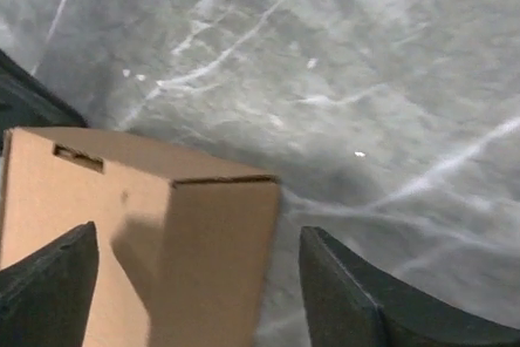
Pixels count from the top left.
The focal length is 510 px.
fingertip-to-box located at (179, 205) distance: 0.5 in
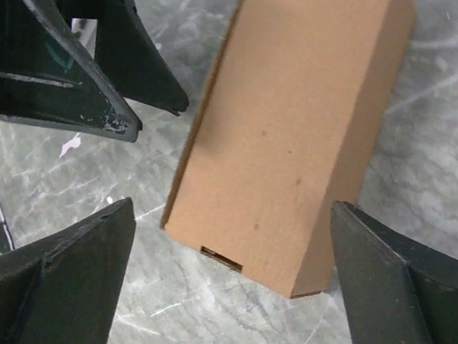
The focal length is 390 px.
fingertip-to-box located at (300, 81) distance: 3.8 in
